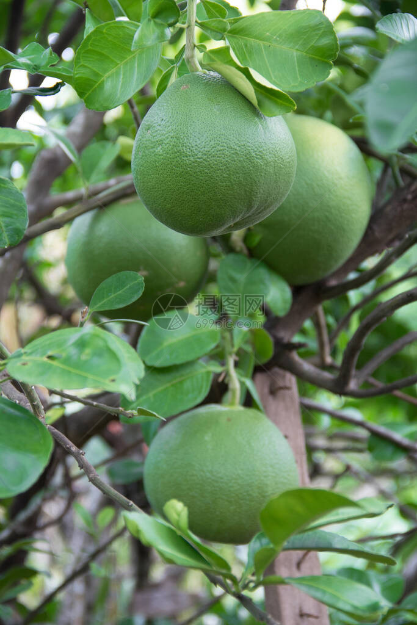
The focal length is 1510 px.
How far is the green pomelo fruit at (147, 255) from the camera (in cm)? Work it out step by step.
Endpoints: (65, 259), (208, 259)
Actual size: about 12.2 cm
Size in the image = 208 - 65 = 143 px
Distance = focal length * actual size / size in the image = 1510 * 12.2 / 143 = 128.8 cm
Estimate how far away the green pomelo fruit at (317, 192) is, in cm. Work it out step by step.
Endpoints: (339, 129), (291, 285)
Actual size: about 13.9 cm
Size in the image = sqrt((339 - 291)^2 + (285 - 129)^2) = 163 px
Distance = focal length * actual size / size in the image = 1510 * 13.9 / 163 = 128.8 cm
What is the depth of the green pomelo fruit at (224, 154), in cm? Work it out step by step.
Endpoints: (131, 158), (297, 158)
Actual size: about 11.8 cm
Size in the image = 297 - 131 = 166 px
Distance = focal length * actual size / size in the image = 1510 * 11.8 / 166 = 107.3 cm
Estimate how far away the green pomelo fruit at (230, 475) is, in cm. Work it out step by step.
Endpoints: (142, 475), (298, 475)
Actual size: about 12.5 cm
Size in the image = 298 - 142 = 156 px
Distance = focal length * actual size / size in the image = 1510 * 12.5 / 156 = 121.0 cm
